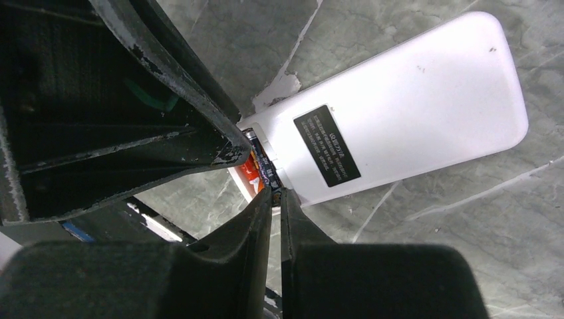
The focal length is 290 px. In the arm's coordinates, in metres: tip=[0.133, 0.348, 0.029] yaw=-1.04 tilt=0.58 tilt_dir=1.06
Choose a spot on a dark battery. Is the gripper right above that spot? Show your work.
Dark battery: at (267, 169)
Spot straight below the gripper: (287, 179)
Offset right in the picture ≈ -0.005 m
Offset up in the picture ≈ 0.012 m
Picture right, in the arm's axes = (cos(yaw), sin(yaw)) = (cos(-1.04), sin(-1.04)) = (0.506, -0.862)
Picture up, in the arm's axes = (-sin(yaw), cos(yaw)) = (0.862, 0.506)
Move = offset right × picture right + offset up × picture up = -0.005 × (0.506, -0.862) + 0.012 × (0.862, 0.506) = (0.008, 0.010) m
New position = tip + move = (0.133, 0.348) + (0.008, 0.010) = (0.141, 0.358) m
Distance to move = √(0.008² + 0.010²) = 0.013 m
Lined up (within 0.02 m)? 0.013 < 0.02, so yes
